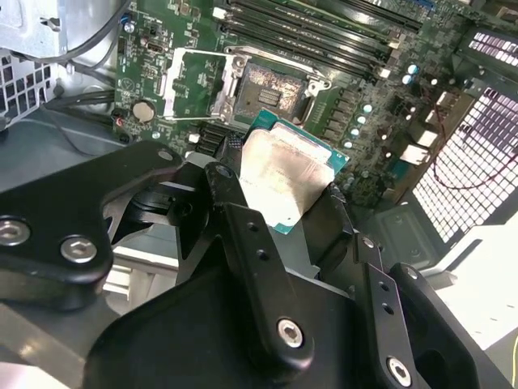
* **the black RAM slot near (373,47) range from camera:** 0.275 meters
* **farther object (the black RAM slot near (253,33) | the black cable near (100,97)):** the black cable
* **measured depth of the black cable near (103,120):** 0.338 meters
